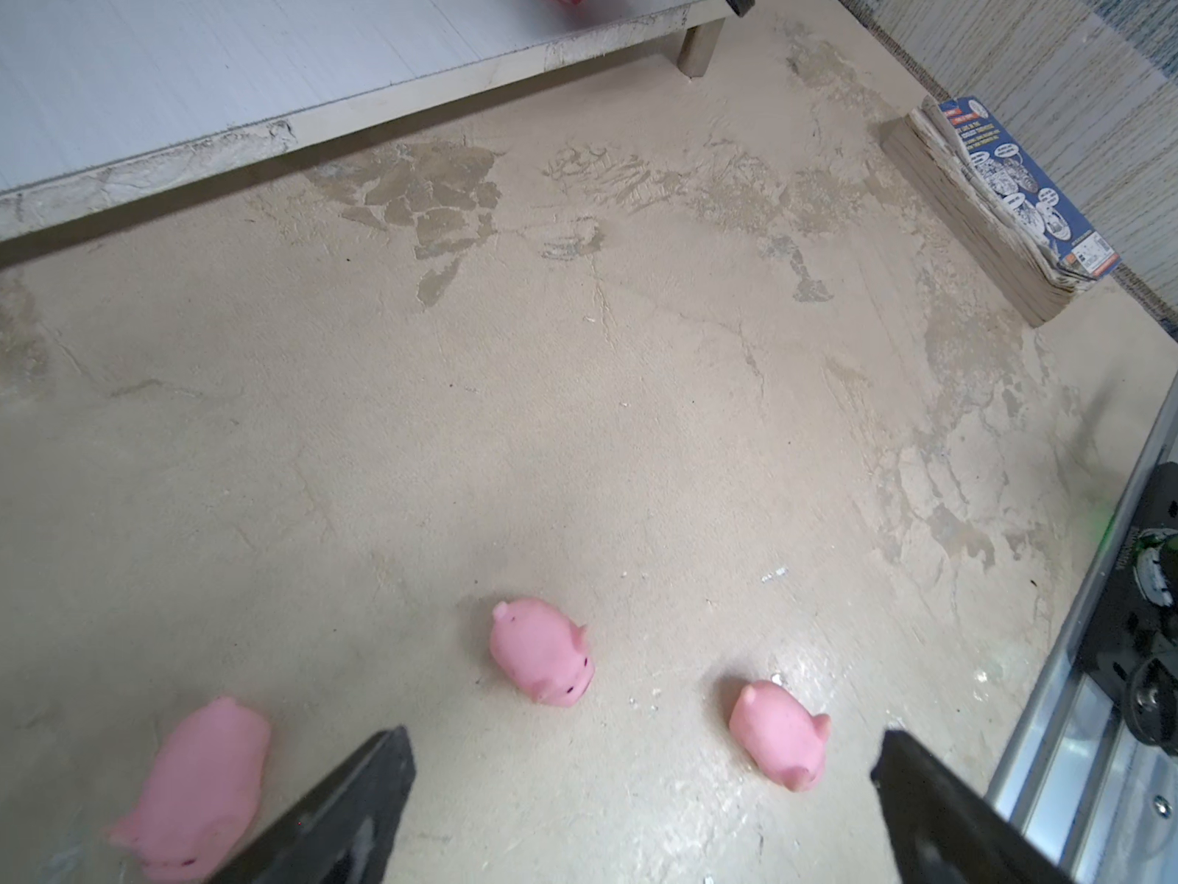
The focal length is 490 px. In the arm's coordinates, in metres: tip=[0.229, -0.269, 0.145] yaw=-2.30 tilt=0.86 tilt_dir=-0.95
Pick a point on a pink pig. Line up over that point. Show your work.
Pink pig: pixel (537, 639)
Spot straight below the gripper: (569, 671)
Gap right in the picture ≈ -0.014 m
Gap up in the picture ≈ 0.011 m
Picture right, in the arm's axes = (cos(yaw), sin(yaw)) = (cos(-2.30), sin(-2.30)) = (-0.666, -0.746)
Picture up, in the arm's axes = (-sin(yaw), cos(yaw)) = (0.746, -0.666)
Move = gap right × picture right + gap up × picture up = -0.014 × (-0.666, -0.746) + 0.011 × (0.746, -0.666) = (0.018, 0.003) m
Goal = tip + move = (0.229, -0.269) + (0.018, 0.003) = (0.247, -0.266) m
Distance to move = √(0.018² + 0.003²) = 0.018 m
Lined up to begin with (within 0.02 m)? 0.018 < 0.02, so yes
